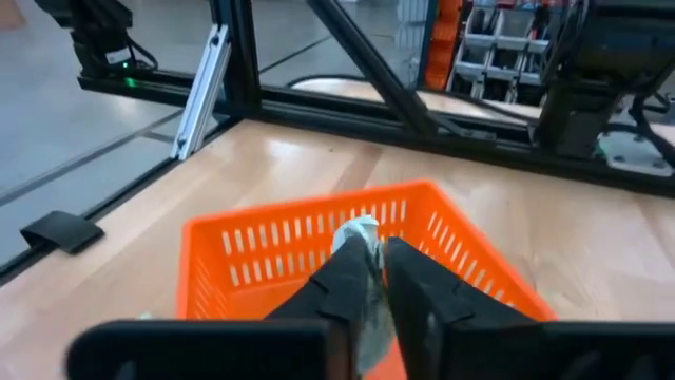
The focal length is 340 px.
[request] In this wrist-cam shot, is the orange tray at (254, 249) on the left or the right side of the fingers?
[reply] Left, that's it.
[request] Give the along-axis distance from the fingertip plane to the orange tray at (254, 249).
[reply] Approx. 8.2 centimeters.
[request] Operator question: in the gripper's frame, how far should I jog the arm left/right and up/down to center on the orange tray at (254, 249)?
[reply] Move 6.1 centimeters left and 4.7 centimeters down.
